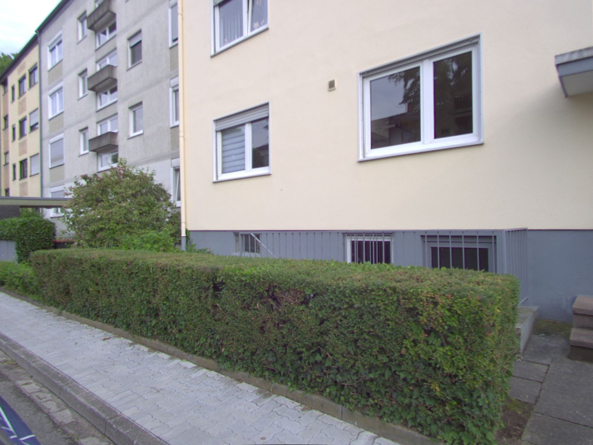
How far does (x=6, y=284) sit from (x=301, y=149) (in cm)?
754

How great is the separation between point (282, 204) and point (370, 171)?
73.8 inches

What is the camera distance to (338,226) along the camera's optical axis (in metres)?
6.08

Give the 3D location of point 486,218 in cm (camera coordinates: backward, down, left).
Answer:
(-470, -5, -239)

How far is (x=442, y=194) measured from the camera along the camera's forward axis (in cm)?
503

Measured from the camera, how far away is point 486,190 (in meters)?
4.71

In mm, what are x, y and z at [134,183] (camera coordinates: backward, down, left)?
(-8939, -939, 3933)

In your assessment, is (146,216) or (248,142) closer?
(248,142)

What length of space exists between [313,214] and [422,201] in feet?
6.31

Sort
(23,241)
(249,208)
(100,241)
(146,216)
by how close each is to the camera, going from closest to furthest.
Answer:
(249,208)
(100,241)
(146,216)
(23,241)

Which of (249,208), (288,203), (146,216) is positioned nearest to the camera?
(288,203)

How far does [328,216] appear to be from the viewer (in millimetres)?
6228

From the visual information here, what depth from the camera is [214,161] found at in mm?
8207

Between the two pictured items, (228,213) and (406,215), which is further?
(228,213)

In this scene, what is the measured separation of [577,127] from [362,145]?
2.67 metres

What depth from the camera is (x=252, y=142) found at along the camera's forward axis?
302 inches

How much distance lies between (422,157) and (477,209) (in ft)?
3.31

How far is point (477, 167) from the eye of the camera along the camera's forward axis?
4.76m

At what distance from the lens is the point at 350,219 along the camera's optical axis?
597 centimetres

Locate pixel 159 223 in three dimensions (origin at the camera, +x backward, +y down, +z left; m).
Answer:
(-9.49, 0.03, 3.52)

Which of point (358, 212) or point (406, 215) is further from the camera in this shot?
point (358, 212)

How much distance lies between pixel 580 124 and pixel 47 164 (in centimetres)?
2482

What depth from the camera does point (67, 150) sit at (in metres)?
19.4
